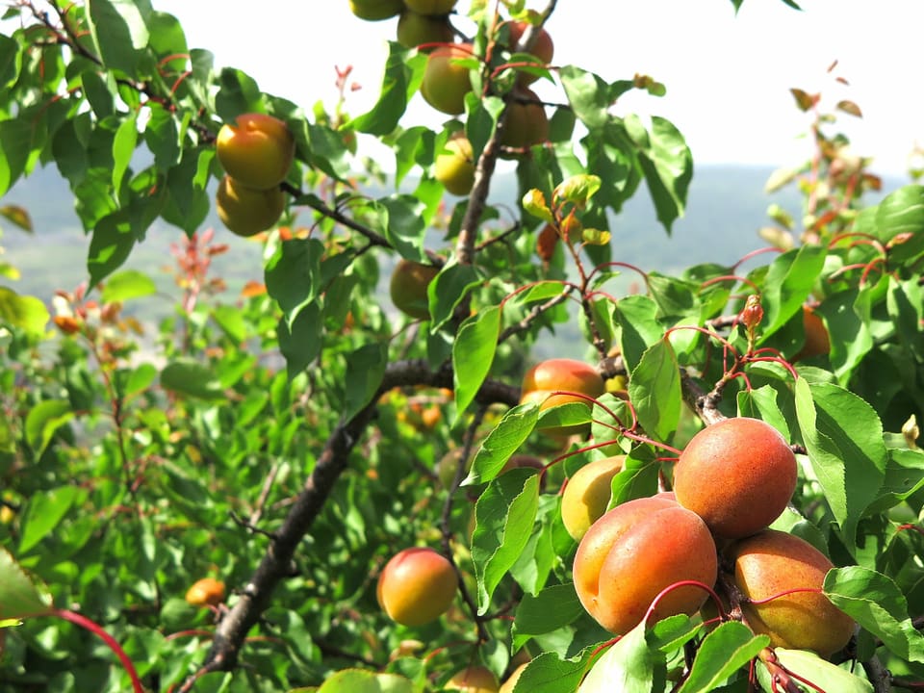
[request] From this photo, how wide is the apricot @ (644, 562)? Reply in plain English.
[reply] Probably around 4.6 centimeters.
[request] 6 centimeters wide hole, the fruit cluster @ (705, 541) pass or not
[reply] no
[request] Distance, the apricot @ (644, 562) to the fruit cluster @ (705, 541)? Reply in plain English.
[reply] I'd say 2.4 centimeters.
[request] Which is the far one, the tree branch @ (312, 509) or the fruit cluster @ (705, 541)? Reply in plain English.
[reply] The tree branch is the more distant one.
